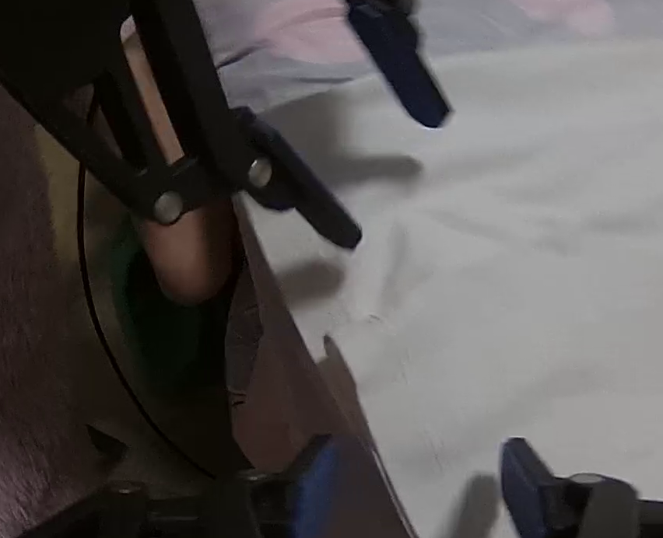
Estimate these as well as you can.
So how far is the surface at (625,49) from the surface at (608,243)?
Looks like 152 mm.
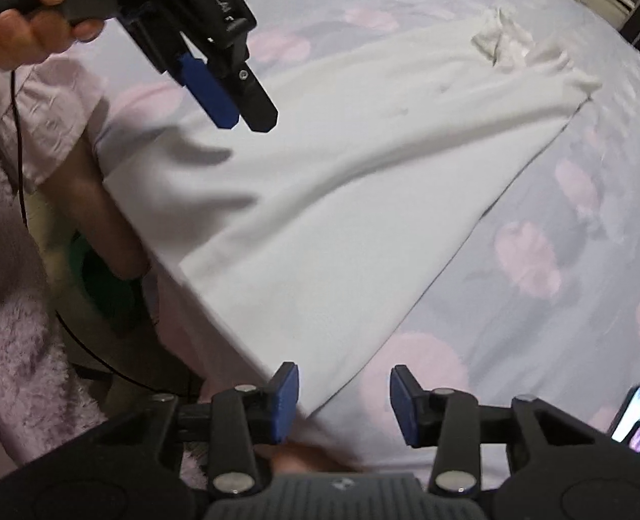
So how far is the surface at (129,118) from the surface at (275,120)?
Looks like 145 mm.
